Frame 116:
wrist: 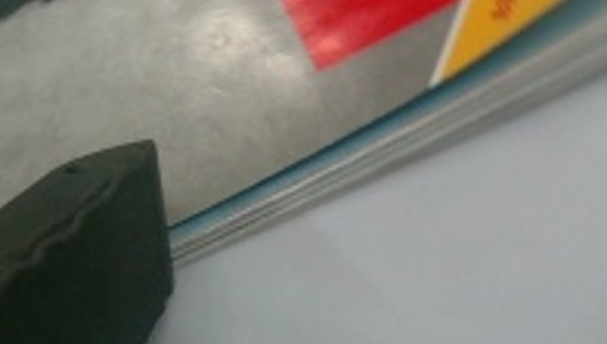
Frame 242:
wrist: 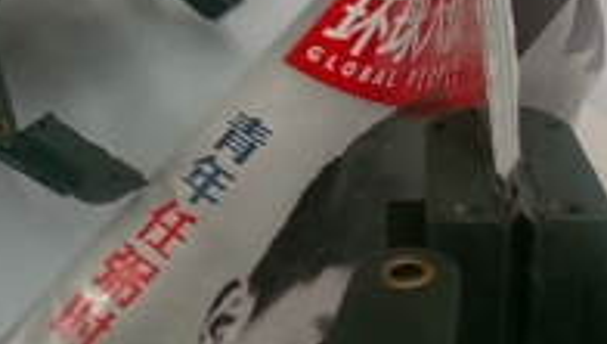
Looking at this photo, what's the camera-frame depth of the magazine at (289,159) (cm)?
Somewhere near 15.8 centimetres.
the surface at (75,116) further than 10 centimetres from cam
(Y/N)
Y
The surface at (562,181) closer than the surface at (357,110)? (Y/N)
Y
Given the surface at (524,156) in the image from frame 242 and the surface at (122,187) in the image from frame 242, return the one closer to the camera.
That would be the surface at (524,156) in the image from frame 242.
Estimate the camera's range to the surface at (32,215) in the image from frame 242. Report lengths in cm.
The camera is 27.9 centimetres from the surface at (32,215) in the image from frame 242.
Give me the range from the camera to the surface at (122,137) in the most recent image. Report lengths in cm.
Its depth is about 29.2 centimetres.
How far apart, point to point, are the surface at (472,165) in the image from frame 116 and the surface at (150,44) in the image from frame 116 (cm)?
Approximately 5.7 centimetres.
